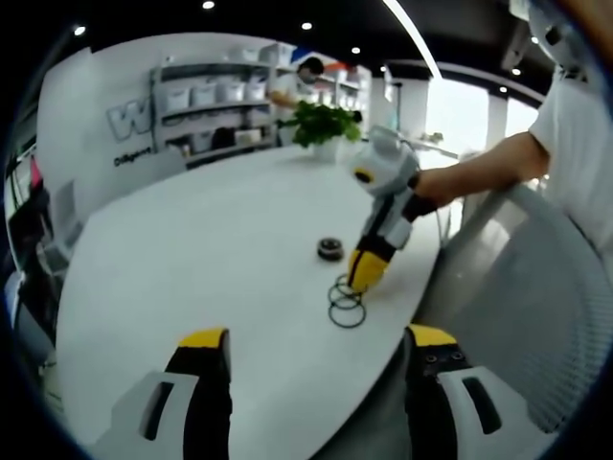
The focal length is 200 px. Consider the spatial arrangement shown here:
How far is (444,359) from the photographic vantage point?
65 millimetres

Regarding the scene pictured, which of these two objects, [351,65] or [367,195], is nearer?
[367,195]

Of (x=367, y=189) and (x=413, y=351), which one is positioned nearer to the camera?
(x=413, y=351)

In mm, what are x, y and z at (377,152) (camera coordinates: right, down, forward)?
(75, -97, 215)

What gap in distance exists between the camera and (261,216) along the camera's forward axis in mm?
442

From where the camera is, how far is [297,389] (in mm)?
150

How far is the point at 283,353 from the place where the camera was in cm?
18.4

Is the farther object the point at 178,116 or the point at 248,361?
the point at 178,116

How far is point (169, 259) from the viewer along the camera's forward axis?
0.31m

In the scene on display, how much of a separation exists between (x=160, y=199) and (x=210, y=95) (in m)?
1.76

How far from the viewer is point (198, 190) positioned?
628 mm

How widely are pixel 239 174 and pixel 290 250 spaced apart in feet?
1.88

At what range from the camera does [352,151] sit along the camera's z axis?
1.24 metres

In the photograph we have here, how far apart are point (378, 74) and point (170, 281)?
5784mm

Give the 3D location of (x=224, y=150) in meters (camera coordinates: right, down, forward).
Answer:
(-0.996, -0.962, 2.012)

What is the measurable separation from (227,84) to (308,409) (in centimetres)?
249.5

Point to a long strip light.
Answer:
[414, 33]

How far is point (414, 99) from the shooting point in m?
3.75
